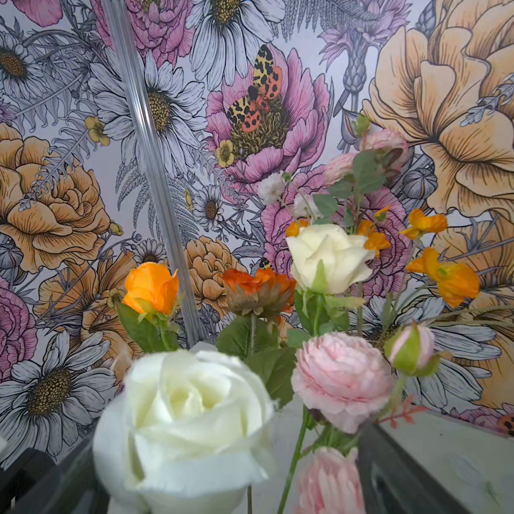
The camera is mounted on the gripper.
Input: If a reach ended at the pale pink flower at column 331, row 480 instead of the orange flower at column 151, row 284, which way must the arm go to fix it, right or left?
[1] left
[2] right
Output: 1
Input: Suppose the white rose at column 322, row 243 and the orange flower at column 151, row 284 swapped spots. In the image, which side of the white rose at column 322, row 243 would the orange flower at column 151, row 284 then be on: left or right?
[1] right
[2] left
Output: 1
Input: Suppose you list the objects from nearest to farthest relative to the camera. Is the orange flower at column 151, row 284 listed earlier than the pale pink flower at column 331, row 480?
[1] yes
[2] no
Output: 2
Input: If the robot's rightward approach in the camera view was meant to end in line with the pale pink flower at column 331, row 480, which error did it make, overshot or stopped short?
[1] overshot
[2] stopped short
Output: 2
